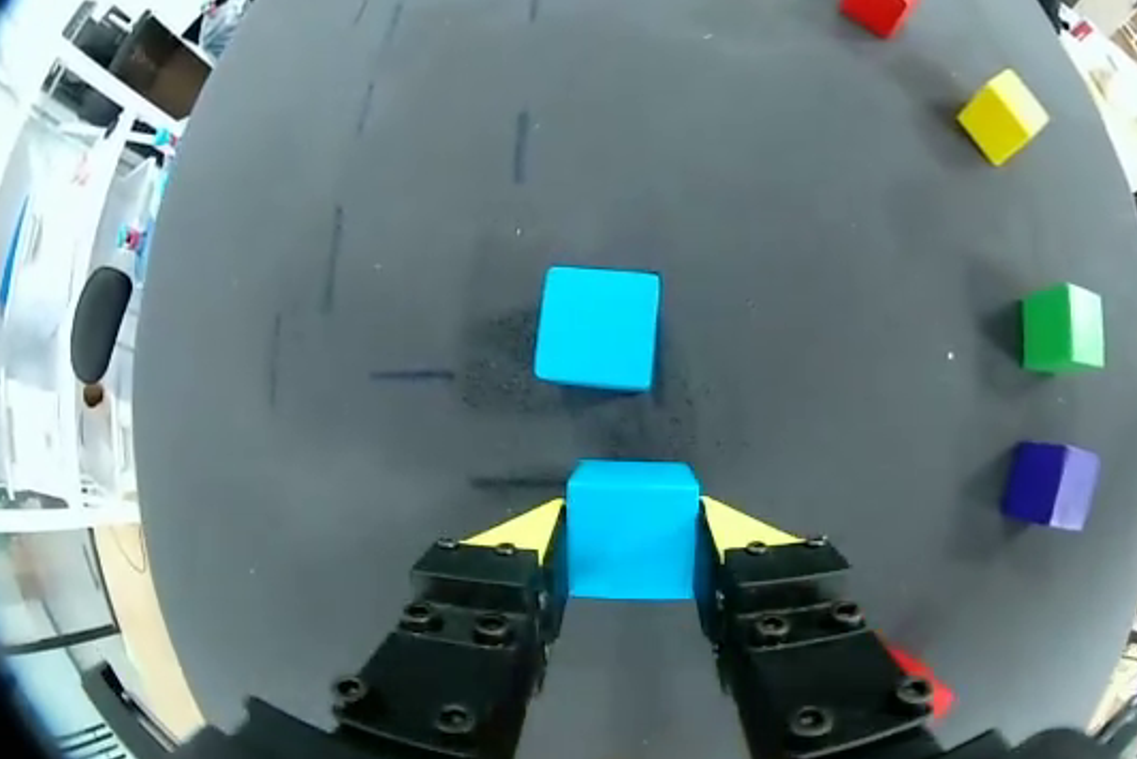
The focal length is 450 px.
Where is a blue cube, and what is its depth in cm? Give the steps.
Pixel: (597, 323)
Edge pixels: (592, 386), (602, 271)
Apparent span = sqrt((602 - 592)**2 + (386 - 271)**2) = 115 px
True span ~ 3.0 cm
Distance from the camera = focal length * true span / apparent span = 450 * 3.0 / 115 = 11.7 cm
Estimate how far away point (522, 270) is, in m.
0.150
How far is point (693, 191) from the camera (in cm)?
15.1
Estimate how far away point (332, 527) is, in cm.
13.8
